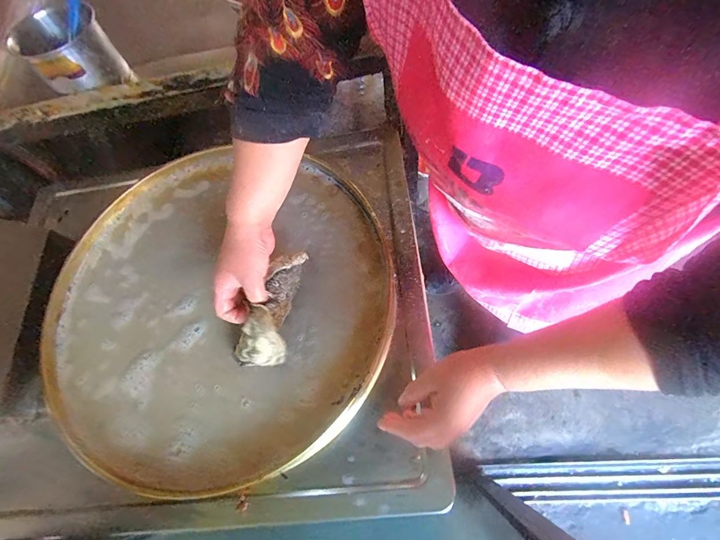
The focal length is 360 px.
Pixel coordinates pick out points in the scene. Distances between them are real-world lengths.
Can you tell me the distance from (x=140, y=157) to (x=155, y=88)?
0.14 meters

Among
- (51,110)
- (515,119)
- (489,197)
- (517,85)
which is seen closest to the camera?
(517,85)

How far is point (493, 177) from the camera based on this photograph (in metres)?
0.26

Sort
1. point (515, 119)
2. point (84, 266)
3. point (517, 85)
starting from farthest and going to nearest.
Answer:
point (84, 266), point (515, 119), point (517, 85)

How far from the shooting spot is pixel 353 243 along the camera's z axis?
56.3 centimetres

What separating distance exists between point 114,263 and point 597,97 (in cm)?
67.3

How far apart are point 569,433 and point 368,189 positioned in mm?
970

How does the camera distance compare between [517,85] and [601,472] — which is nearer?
[517,85]

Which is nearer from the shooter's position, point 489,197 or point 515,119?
point 515,119

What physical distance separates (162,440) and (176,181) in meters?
0.43

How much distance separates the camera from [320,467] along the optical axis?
0.49 metres

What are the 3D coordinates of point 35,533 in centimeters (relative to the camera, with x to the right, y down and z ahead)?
(-45.1, 36.6, 50.3)

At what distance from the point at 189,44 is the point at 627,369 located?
908mm

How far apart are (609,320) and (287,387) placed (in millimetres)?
375

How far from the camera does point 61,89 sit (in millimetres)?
670

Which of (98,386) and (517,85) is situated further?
(98,386)

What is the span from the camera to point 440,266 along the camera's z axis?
89.5 centimetres

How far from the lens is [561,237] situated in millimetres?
284

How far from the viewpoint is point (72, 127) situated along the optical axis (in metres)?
0.68

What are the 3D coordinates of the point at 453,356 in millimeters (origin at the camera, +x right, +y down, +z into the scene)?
(101, 94, 392)

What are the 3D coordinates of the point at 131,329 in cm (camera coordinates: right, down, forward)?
(-34.7, 9.1, 54.9)

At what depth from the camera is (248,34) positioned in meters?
0.32

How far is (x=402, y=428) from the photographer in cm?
40.0
